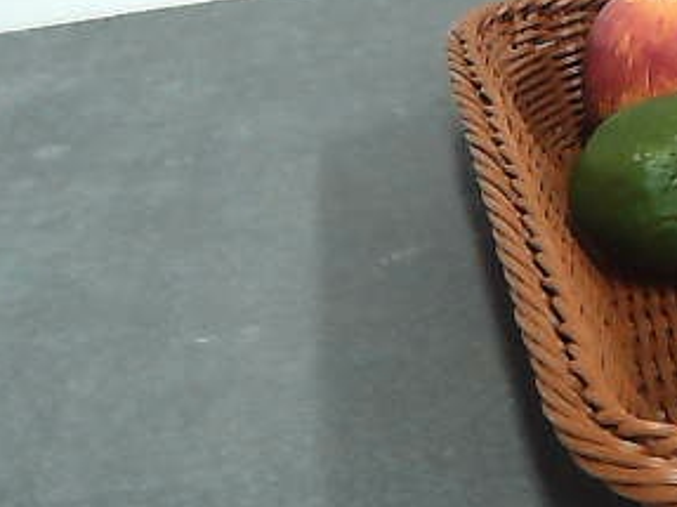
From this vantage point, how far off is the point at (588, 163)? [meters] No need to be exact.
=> 0.33
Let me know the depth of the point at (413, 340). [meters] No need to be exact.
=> 0.36
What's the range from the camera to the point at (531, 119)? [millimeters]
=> 424
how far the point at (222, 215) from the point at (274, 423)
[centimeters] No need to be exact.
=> 14
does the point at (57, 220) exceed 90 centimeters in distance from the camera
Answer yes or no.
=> No
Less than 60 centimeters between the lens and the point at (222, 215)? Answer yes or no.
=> Yes
